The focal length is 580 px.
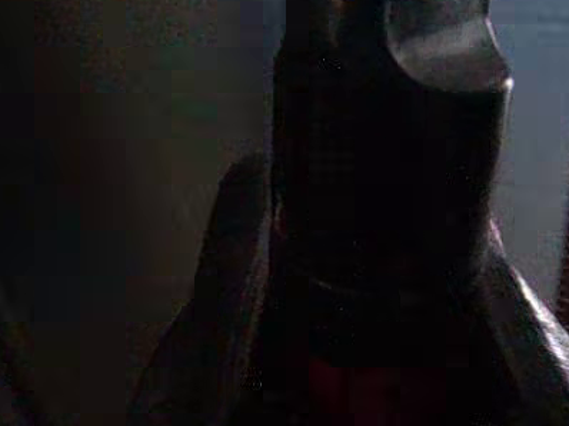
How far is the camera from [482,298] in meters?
0.07

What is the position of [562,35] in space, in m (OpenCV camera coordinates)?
(0.323, -0.207, 0.654)

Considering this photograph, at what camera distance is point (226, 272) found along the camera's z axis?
0.07 metres

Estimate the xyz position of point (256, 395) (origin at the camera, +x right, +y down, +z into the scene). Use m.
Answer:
(-0.003, 0.019, 0.061)

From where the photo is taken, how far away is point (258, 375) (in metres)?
0.06

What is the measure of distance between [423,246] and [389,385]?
0.02 meters

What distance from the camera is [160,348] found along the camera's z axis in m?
0.06

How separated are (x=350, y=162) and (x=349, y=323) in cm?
1.8

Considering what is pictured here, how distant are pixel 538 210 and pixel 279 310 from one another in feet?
2.55

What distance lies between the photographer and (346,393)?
6.5 cm

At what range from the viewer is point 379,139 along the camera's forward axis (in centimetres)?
5.4

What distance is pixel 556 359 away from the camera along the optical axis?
2.33 inches

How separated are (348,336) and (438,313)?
0.01m

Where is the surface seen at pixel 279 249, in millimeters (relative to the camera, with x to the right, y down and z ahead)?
(0, 4, 64)

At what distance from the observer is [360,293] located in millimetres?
60

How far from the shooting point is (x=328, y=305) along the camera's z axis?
6.2cm
